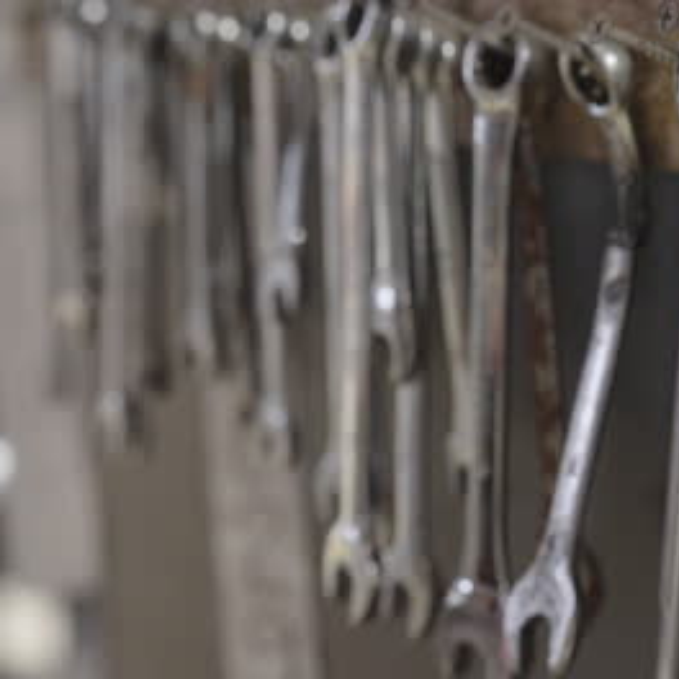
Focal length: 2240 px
From the lens, the wrench at column 415, row 387 is about 63.8 cm away.
The camera sees the wrench head at column 351, row 569 at a depth of 65.4 cm.
Between the point at column 487, row 554 and the point at column 65, row 222, the one that comes first in depth is the point at column 487, row 554.
The 3D distance between the wrench at column 415, row 387 and the wrench head at column 351, row 569 comes to 5.9 cm.
In the real scene, the point at column 631, row 507 and the point at column 487, row 554 are separated by 4.3 cm, point to point.
